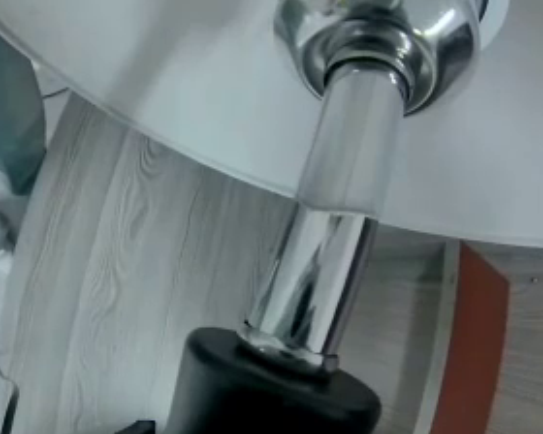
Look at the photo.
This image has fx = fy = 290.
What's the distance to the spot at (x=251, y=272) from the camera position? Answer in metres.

Around 0.407 metres.

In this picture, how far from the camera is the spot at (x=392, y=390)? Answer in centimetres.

Around 31.0 centimetres.

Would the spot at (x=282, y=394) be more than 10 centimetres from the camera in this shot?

Nope.

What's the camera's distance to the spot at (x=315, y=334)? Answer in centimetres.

Around 6.5 centimetres.

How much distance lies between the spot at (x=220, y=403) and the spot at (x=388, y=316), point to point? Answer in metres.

Around 0.357 metres.

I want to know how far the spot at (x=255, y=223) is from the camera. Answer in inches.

Around 16.6 inches.

